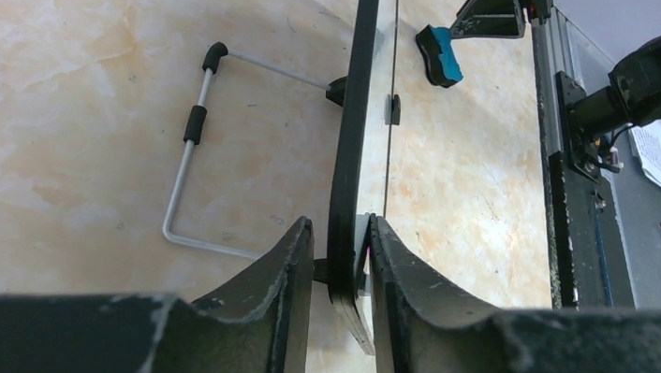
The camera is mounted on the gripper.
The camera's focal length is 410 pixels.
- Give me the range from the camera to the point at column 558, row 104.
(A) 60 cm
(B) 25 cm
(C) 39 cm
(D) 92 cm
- (A)
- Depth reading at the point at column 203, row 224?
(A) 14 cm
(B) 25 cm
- (B)
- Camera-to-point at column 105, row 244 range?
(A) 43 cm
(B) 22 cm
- (B)
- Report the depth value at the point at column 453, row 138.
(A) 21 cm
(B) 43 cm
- (B)
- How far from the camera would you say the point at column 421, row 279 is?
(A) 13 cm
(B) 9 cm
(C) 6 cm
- (B)
